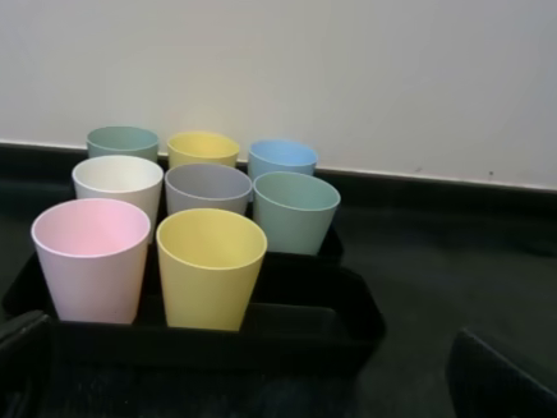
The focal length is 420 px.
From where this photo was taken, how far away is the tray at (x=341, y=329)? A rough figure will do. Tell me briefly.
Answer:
The distance from the camera to the tray at (x=341, y=329) is 14 inches.
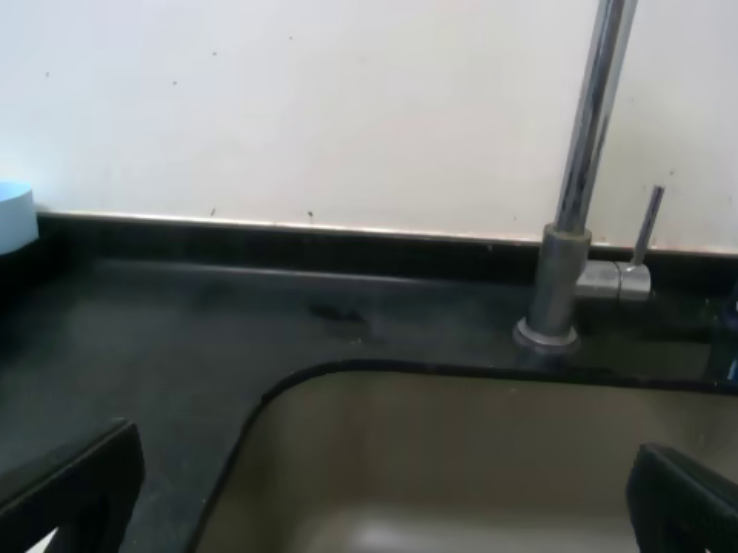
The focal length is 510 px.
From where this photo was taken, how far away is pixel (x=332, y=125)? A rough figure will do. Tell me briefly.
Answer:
The distance from the camera to pixel (x=332, y=125) is 18 inches.
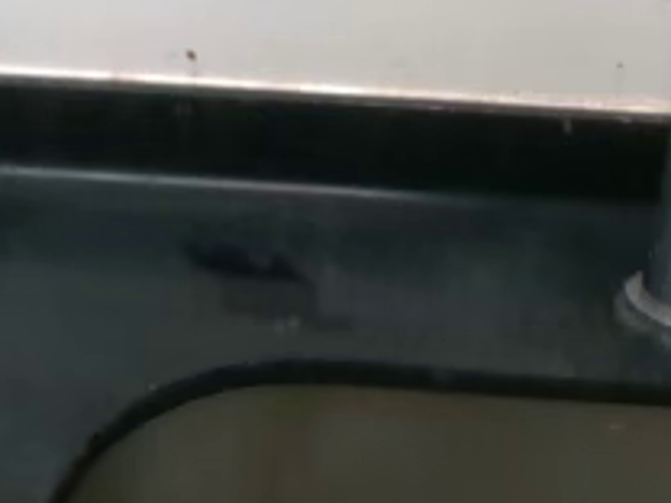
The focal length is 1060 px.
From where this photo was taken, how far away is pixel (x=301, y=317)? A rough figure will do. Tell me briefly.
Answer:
The distance from the camera to pixel (x=301, y=317) is 17 inches.
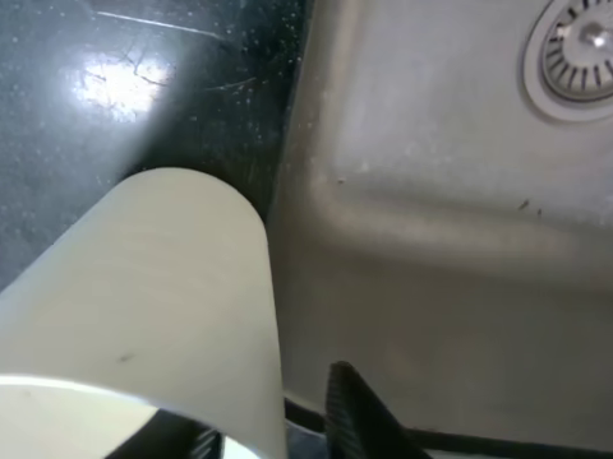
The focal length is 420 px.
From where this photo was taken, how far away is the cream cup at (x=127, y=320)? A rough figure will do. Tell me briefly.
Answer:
The distance from the camera to the cream cup at (x=127, y=320) is 3 inches.
